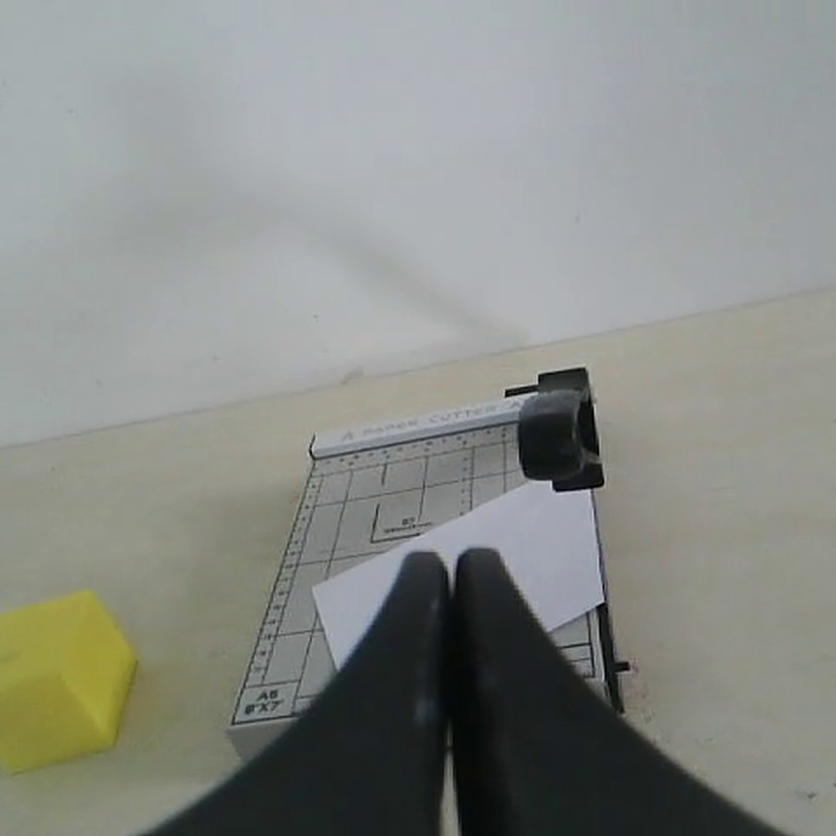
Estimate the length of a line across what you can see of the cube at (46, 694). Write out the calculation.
Physical span ≈ 8.7 cm
Endpoints: (23, 606), (64, 759)
Span in the image = √((64 − 23)² + (759 − 606)²) = 158 px
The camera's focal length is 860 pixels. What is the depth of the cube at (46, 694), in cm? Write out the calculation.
Distance from the camera = focal length × physical span / span in the image = 860 × 8.7 / 158 = 47.4 cm
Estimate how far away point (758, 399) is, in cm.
56.3
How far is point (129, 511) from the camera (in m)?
0.665
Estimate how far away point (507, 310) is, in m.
0.687
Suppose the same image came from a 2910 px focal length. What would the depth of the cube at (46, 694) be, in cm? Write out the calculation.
Distance from the camera = focal length × physical span / span in the image = 2910 × 8.7 / 158 = 160.2 cm
